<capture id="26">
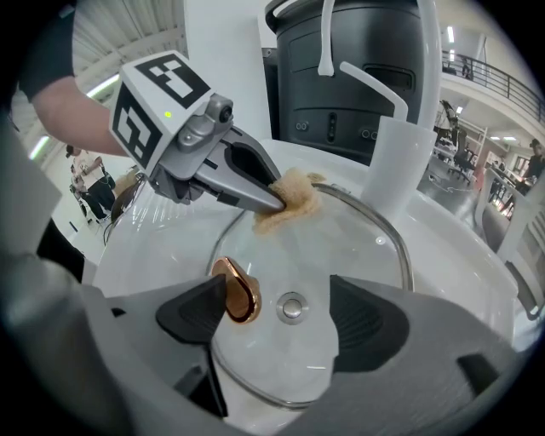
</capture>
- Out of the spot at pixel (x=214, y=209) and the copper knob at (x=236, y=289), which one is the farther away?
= spot at pixel (x=214, y=209)
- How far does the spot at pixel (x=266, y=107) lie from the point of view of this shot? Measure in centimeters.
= 40.3
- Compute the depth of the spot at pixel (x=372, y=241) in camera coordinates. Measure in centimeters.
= 12.0
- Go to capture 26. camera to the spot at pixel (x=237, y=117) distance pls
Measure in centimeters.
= 38.3
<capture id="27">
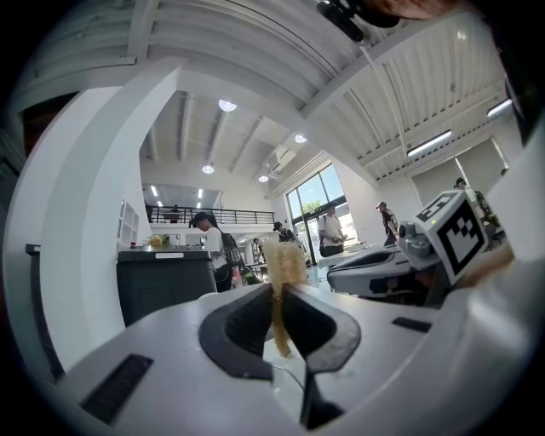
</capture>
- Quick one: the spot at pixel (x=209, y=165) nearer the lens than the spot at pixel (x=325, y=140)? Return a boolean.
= false
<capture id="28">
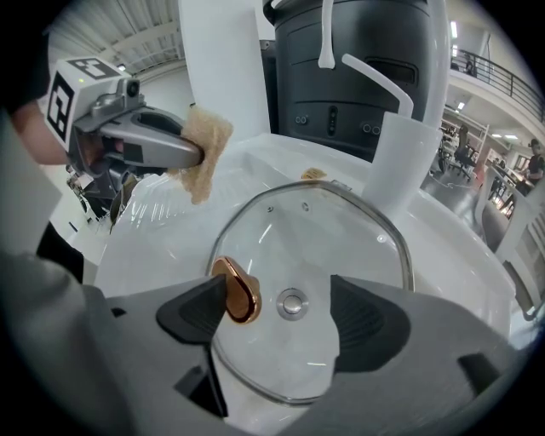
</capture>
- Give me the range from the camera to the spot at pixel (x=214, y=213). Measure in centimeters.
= 27.3
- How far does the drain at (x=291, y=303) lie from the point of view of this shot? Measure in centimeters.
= 22.1
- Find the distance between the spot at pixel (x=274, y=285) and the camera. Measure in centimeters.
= 24.7
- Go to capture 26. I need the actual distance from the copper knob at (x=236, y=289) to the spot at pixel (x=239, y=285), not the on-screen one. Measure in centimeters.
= 0.5
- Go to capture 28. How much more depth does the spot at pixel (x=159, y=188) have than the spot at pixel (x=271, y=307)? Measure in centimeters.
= 10.9
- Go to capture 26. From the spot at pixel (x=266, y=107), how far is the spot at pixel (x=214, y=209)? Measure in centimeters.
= 42.4
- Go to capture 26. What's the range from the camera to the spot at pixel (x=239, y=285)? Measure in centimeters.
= 9.6
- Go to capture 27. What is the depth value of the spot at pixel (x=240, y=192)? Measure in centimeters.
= 717.8
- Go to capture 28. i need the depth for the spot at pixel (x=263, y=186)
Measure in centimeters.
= 30.5
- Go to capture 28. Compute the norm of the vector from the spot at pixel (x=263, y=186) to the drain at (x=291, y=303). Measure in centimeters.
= 26.7
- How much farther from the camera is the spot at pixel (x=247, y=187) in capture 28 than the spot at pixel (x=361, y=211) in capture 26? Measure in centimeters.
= 17.7
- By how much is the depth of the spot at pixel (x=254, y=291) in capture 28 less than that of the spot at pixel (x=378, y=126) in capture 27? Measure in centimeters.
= 142.2
